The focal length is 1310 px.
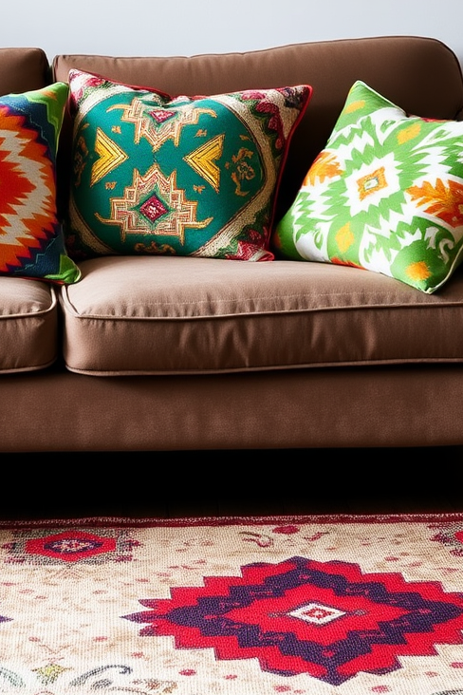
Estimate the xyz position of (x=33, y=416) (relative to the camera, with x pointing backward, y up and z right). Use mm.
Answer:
(-2470, -127, -369)

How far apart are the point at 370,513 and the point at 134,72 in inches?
45.7

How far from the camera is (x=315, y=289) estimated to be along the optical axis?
248cm

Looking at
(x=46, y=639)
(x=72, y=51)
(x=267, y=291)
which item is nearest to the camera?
(x=46, y=639)

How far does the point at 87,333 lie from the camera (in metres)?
2.43

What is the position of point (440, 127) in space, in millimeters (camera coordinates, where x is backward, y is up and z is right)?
(-2672, 449, 429)

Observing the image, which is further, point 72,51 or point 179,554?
point 72,51

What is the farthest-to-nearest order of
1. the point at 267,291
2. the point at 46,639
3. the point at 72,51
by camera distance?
the point at 72,51 → the point at 267,291 → the point at 46,639

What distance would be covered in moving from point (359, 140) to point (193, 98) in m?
0.41

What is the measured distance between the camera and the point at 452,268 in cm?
254

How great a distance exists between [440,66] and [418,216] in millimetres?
764

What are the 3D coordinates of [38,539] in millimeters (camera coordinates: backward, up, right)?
(-2492, -356, -361)

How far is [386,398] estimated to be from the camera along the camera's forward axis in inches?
99.3

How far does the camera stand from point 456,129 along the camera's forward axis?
2632mm

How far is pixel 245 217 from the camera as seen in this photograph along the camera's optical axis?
2833 millimetres

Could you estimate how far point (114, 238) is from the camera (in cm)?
284

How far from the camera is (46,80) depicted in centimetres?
305

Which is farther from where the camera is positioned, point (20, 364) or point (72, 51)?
point (72, 51)

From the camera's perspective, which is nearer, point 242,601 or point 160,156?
point 242,601

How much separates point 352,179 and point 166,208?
1.32 feet

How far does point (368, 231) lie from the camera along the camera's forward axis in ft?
8.61

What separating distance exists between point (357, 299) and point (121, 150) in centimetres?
67

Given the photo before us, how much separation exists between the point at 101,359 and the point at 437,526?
722 mm
